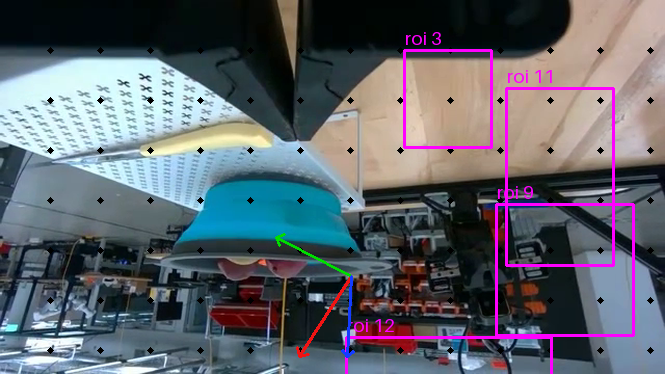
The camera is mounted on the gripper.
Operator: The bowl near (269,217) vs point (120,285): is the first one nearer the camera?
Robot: Yes
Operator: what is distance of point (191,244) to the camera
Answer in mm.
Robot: It's about 272 mm away.
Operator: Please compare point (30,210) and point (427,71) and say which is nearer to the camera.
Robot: point (427,71)
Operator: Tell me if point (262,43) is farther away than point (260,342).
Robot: No
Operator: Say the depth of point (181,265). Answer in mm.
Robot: Estimated at 359 mm.
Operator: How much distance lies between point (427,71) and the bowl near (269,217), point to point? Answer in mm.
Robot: 250 mm
